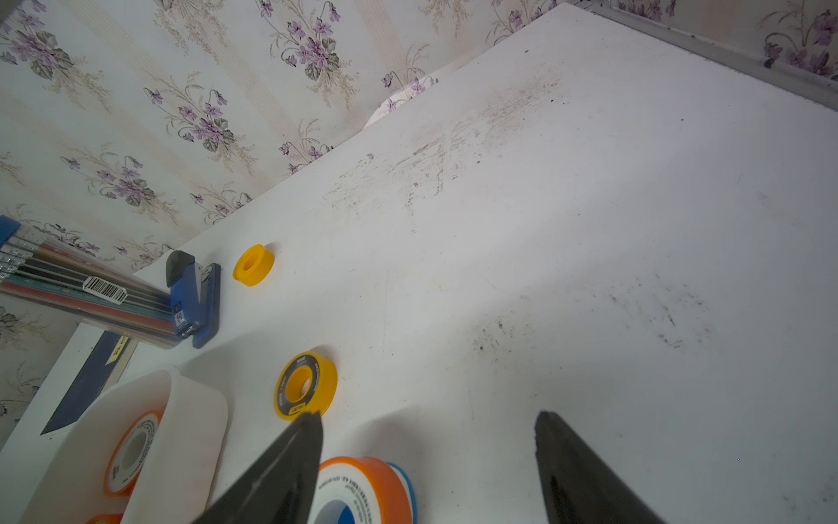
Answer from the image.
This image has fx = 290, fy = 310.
If the black-labelled yellow roll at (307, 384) and the orange sealing tape spool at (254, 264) swapped places, would the black-labelled yellow roll end up closer to the camera than it is now?
no
Switching sharp focus from the orange sealing tape spool to the black-labelled yellow roll, should the focus distance move nearer or farther?
nearer
If you spun the picture half a turn, which of the orange sealing tape spool or the black-labelled yellow roll would sit lower in the frame?
the orange sealing tape spool
Placing a thin print of this photo face down on a lightbox and looking down through the paper, which side would the orange sealing tape spool appear on: right or left?
right
